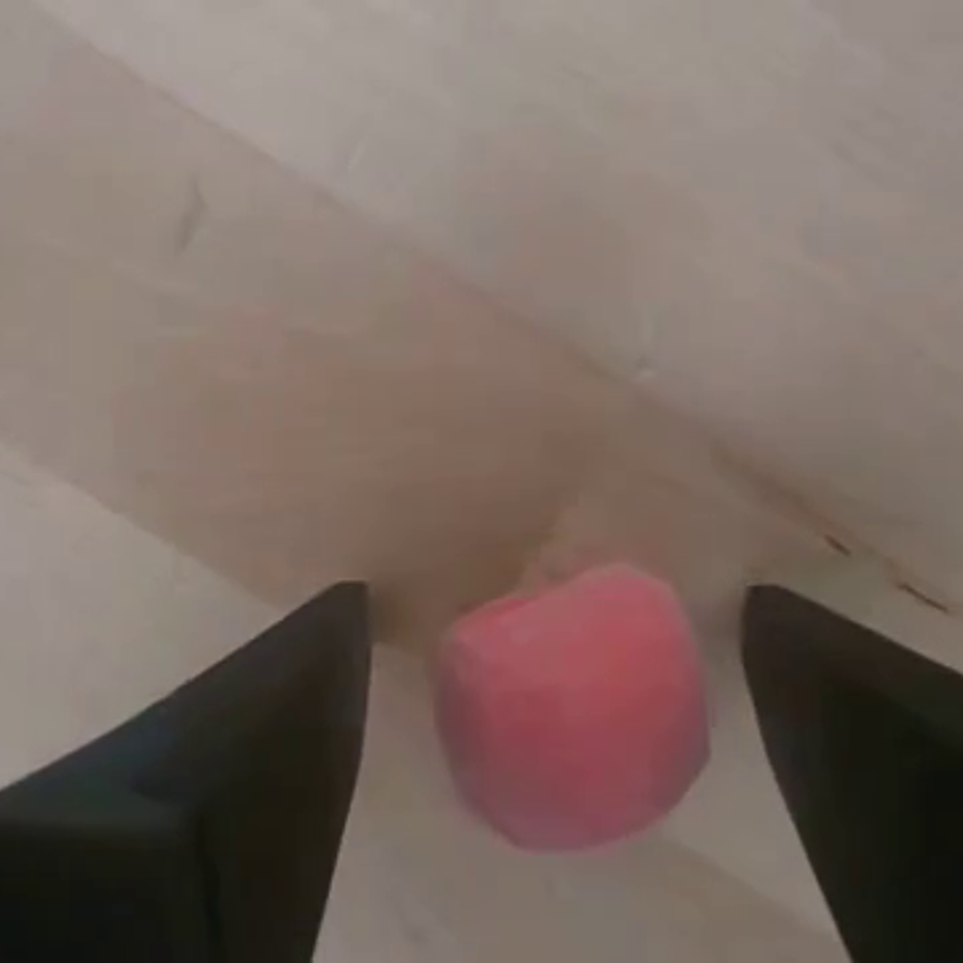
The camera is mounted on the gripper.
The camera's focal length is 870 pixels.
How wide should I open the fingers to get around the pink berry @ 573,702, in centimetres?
I'd put it at 3.6 cm.
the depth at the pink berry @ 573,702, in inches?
Close to 4.6 in.
